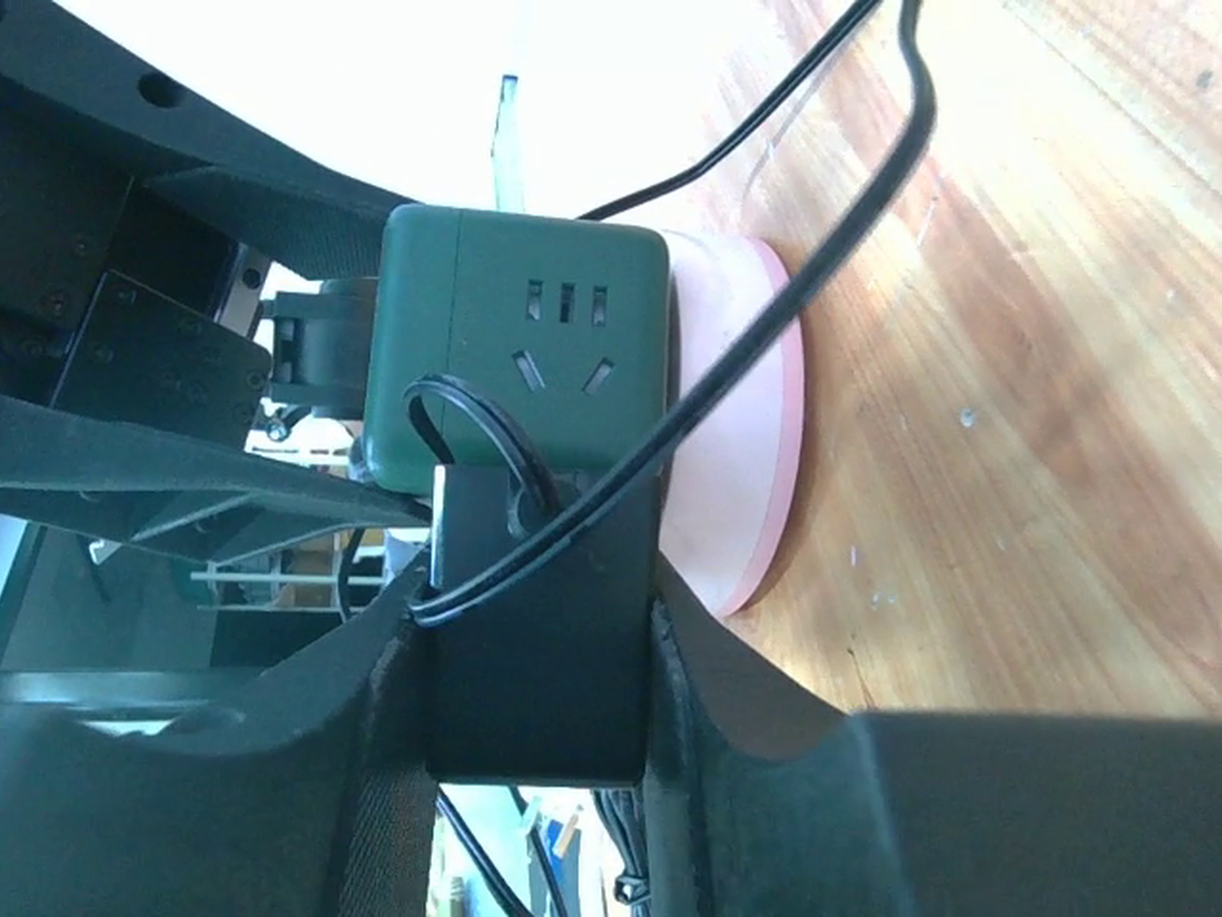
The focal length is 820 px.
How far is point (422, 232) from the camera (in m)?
0.157
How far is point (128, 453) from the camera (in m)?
0.162
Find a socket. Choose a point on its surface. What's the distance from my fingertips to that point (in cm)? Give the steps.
Where the fingertips would meet: at (549, 562), depth ≈ 14.9 cm
Socket: at (520, 297), depth ≈ 15.4 cm
Forward = object depth - fingertip depth = 15.4 - 14.9 = 0.5 cm
Right of the fingertips ≈ -0.6 cm
Down from the fingertips ≈ -4.9 cm
Distance = sqrt(forward^2 + right^2 + down^2) = sqrt(0.5^2 + (-0.6)^2 + (-4.9)^2) = 5.0 cm
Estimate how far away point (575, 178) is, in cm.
42.9
